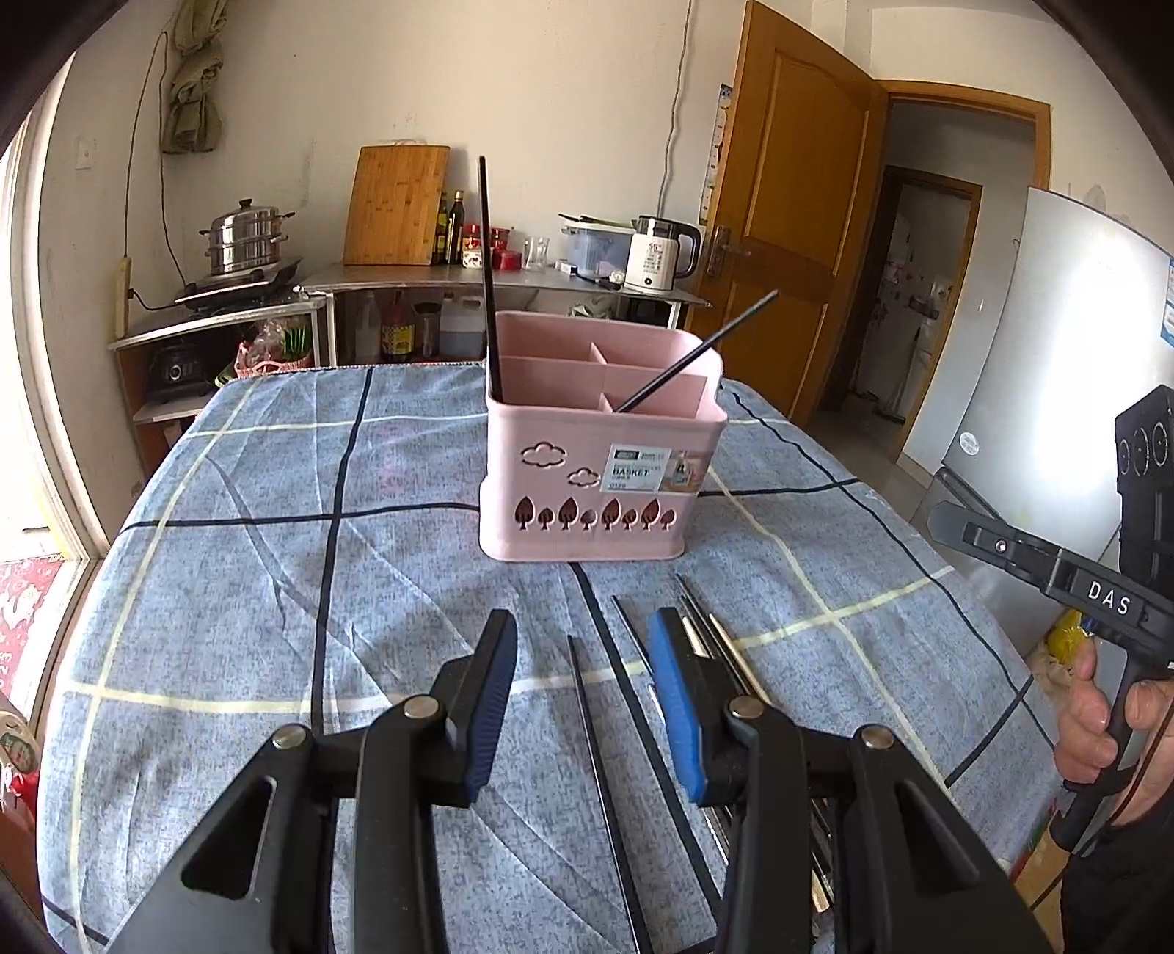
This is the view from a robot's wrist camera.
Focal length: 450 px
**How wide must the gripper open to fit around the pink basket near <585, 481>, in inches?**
It measures about 5in.

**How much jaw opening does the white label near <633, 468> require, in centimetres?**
About 4cm, judging by the image.

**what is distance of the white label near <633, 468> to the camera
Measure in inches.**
The depth is 11in.

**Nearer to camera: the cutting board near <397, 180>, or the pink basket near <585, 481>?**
The pink basket.

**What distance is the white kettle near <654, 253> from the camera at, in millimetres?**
It's 1153mm away.

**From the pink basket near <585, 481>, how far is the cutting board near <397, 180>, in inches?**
Roughly 58in.

